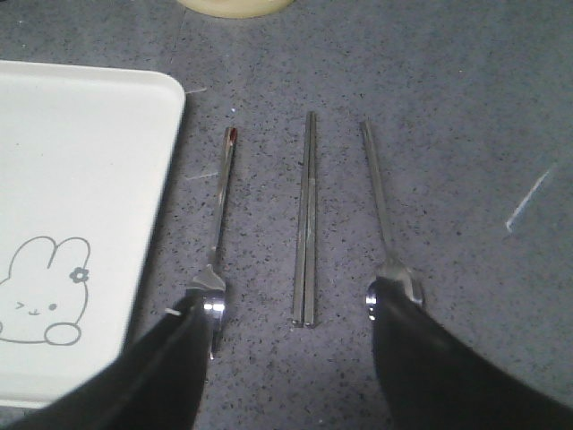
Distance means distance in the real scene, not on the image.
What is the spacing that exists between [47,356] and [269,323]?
5.00 inches

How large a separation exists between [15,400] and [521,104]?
431 mm

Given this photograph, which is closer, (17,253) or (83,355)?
(83,355)

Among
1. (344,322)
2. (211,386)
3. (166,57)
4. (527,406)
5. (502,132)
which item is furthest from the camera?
(166,57)

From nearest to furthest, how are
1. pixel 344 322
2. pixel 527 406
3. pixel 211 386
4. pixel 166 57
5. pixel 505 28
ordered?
1. pixel 527 406
2. pixel 211 386
3. pixel 344 322
4. pixel 166 57
5. pixel 505 28

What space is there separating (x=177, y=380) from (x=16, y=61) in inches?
15.24

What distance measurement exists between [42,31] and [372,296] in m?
0.390

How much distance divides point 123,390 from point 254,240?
230 millimetres

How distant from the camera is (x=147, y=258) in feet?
0.952

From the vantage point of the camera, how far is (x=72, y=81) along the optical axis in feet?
1.242

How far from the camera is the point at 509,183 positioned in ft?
1.120

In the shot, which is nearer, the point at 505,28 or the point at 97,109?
the point at 97,109

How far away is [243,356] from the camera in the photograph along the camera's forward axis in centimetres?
25.7

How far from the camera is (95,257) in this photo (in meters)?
0.287

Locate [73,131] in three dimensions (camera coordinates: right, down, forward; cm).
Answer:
(-16.5, -5.8, 35.0)

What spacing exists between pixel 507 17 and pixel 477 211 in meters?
0.271

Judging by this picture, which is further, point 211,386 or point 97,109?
point 97,109

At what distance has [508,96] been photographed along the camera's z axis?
0.400 m

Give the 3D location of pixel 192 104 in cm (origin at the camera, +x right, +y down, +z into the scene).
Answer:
(-7.8, -8.5, 37.6)

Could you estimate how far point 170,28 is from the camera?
437 mm

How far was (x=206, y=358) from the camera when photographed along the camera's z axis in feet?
0.370

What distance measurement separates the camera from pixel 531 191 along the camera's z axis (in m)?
0.338

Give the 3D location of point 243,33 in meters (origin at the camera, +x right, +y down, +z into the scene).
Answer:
(-0.039, -0.169, 0.437)
